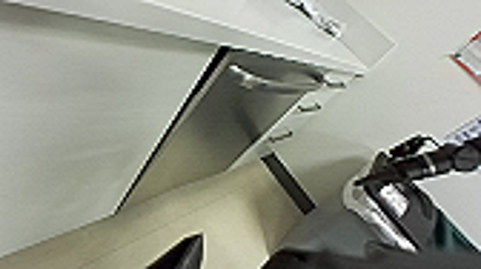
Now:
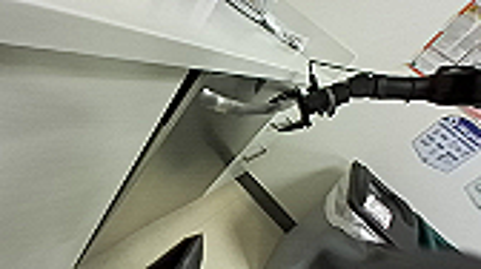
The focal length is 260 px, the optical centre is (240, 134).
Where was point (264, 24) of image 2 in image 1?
[301, 8]
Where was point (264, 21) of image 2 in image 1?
[301, 5]
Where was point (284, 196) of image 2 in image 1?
[307, 179]
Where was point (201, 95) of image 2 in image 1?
[230, 71]
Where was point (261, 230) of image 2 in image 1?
[281, 209]
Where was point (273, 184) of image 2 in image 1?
[296, 167]
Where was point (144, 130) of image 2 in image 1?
[180, 97]
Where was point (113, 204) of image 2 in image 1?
[150, 161]
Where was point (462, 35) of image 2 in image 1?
out of view
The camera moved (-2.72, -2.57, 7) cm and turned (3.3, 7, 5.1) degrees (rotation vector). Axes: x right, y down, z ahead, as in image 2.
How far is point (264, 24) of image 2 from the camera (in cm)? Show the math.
Match in image 1: (301, 8)
Lens distortion: small
Without the rotation = (301, 8) rotated by (-3.3, -7, -5.1) degrees = (257, 25)
Disparity in x = 257 - 264 = -7 px, too small to triangulate
Depth by eye ≈ 119.1 cm
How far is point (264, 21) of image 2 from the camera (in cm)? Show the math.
Match in image 1: (301, 5)
Lens distortion: small
Without the rotation = (301, 5) rotated by (-3.3, -7, -5.1) degrees = (257, 22)
Disparity in x = 257 - 264 = -7 px, too small to triangulate
Depth by eye ≈ 117.9 cm
